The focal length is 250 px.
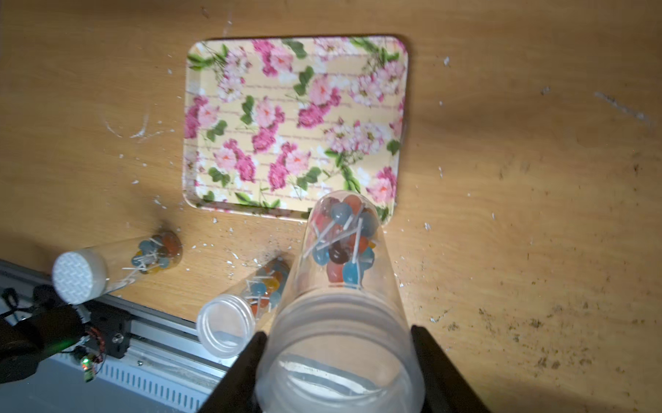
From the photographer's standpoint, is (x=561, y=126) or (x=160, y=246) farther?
(x=160, y=246)

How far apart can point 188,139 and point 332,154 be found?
0.207 metres

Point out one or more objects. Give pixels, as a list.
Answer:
- held jar (342,290)

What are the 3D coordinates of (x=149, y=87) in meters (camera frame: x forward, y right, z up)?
(0.368, -0.273, 0.166)

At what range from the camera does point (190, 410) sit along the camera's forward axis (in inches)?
15.15

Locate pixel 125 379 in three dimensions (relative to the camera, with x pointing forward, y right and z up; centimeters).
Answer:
(40.9, -33.8, -26.4)

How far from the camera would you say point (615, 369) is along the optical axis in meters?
0.266

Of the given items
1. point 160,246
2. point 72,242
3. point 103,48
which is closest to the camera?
point 160,246

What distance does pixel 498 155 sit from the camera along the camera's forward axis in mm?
276

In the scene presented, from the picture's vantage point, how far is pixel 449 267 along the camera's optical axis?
0.970 feet

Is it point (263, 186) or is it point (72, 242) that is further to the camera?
point (72, 242)

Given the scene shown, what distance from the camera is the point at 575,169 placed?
26.2 centimetres

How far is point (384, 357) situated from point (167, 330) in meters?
0.448

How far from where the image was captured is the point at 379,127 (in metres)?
0.298

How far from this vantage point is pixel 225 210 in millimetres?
338

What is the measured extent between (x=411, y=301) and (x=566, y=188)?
207mm

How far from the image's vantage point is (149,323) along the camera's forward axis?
1.315ft

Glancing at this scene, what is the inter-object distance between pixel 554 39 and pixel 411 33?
148mm
